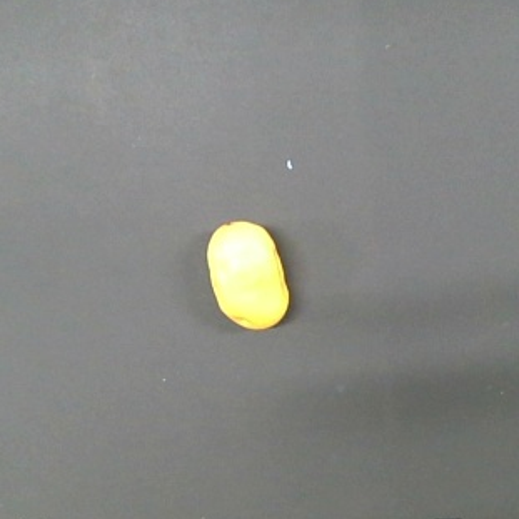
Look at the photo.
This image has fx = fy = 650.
Query: What is the longest dimension of the object near (246,277), in cm?
Result: 9.2cm.
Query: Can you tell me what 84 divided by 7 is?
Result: 12
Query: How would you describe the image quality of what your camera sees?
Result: Slightly soft and grainy, with the brightest area overexposed
Query: How much is the width of the object near (246,277), in cm?
Result: 6.2cm.
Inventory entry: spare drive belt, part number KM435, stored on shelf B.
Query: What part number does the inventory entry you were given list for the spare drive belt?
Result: KM435
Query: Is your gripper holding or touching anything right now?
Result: No gripper is visible in the photo, and nothing can be seen being held or touched.
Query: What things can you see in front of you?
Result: A yellow rounded object on a dark grey surface, plus tiny white specks
